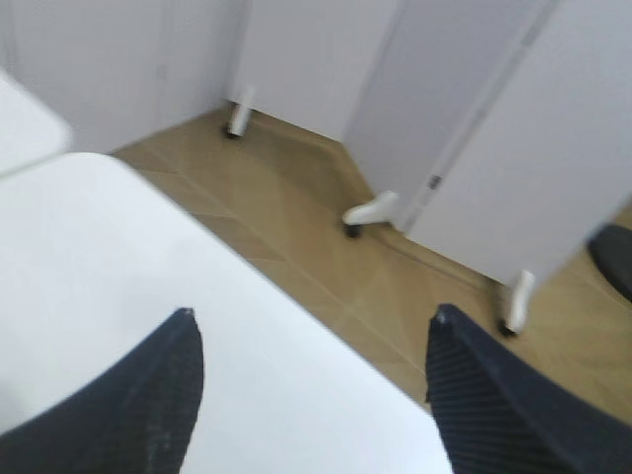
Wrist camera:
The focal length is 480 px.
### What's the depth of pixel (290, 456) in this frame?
26.0 cm

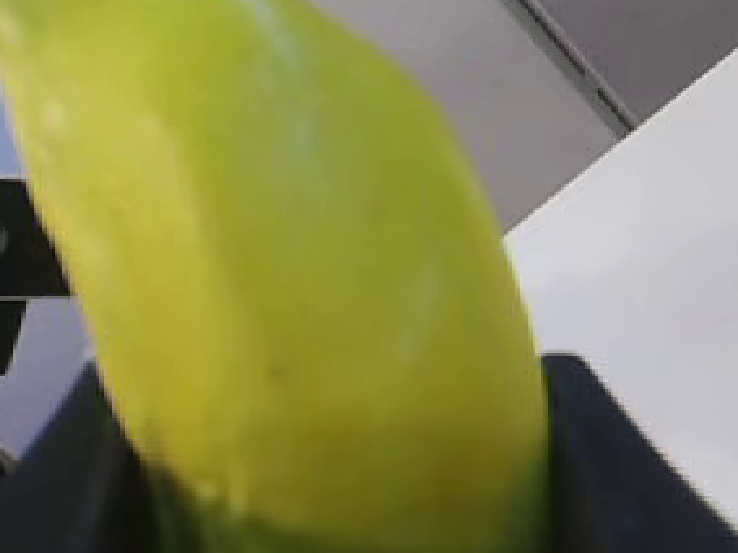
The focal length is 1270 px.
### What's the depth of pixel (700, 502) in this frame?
9.3 cm

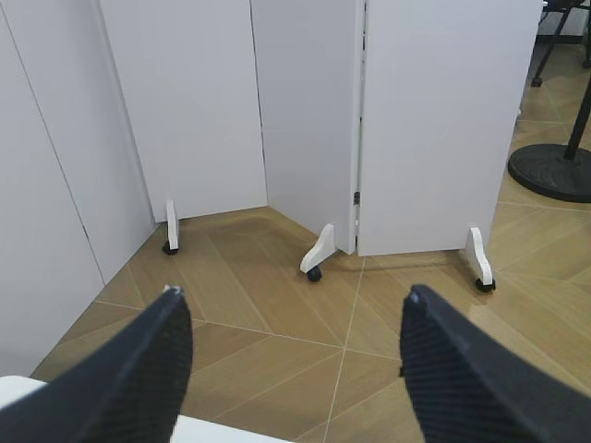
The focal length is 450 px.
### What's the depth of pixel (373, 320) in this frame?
124.0 cm

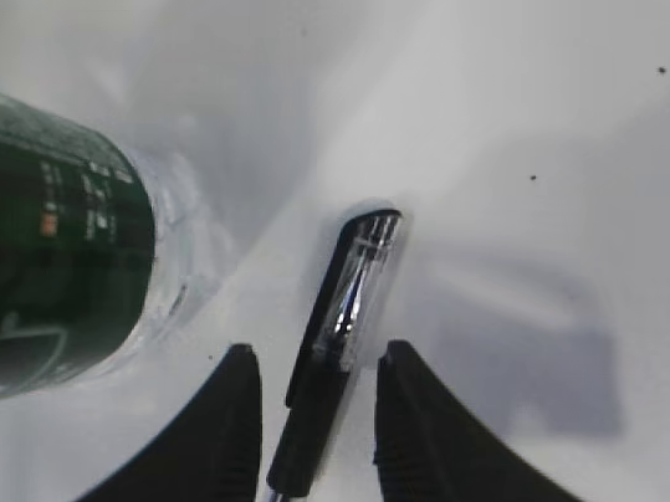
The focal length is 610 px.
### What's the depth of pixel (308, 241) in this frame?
15.1 cm

